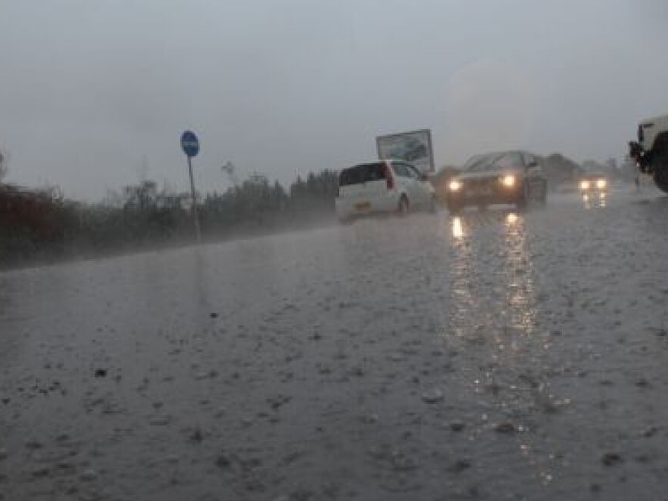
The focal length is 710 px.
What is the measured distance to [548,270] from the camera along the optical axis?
17.6ft

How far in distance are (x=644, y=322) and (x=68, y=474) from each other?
2647 millimetres

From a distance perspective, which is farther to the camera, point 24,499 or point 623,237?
point 623,237

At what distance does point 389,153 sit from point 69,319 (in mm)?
37179

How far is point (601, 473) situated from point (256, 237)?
55.4 feet

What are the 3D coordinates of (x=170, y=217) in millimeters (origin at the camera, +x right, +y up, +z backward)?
(-5343, 1087, -23241)

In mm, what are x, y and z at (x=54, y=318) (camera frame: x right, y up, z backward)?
(-2329, -569, -5931)

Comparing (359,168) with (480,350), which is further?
(359,168)

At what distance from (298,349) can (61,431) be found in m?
1.29

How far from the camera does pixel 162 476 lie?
2225 mm

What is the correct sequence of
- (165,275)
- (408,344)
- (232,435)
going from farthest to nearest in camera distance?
(165,275) > (408,344) > (232,435)

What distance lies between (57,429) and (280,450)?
1032 mm

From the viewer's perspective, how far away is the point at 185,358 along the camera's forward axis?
378cm

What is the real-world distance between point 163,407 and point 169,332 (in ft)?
5.56

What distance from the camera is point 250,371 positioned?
132 inches

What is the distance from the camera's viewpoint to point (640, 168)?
1270cm

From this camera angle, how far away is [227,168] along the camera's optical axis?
31.9 m

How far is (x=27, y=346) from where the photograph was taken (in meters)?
4.73

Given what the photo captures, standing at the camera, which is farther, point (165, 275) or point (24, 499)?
point (165, 275)

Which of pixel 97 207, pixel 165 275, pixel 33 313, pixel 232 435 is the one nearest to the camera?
pixel 232 435

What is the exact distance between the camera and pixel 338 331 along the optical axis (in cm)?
405

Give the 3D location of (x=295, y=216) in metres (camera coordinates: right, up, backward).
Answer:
(-1.43, 1.28, -26.62)

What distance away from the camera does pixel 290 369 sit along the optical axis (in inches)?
131
